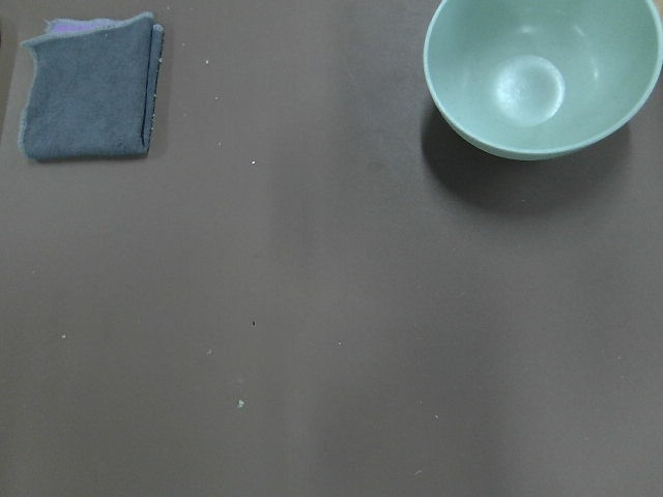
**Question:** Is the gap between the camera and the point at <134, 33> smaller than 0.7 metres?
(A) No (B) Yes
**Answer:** B

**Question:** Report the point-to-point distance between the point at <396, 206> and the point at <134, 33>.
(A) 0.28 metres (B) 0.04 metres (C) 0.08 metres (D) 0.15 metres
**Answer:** A

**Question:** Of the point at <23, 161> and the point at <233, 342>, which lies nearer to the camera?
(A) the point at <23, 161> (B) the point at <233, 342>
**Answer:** B

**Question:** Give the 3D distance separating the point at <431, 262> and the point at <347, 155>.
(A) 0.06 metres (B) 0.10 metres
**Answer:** B

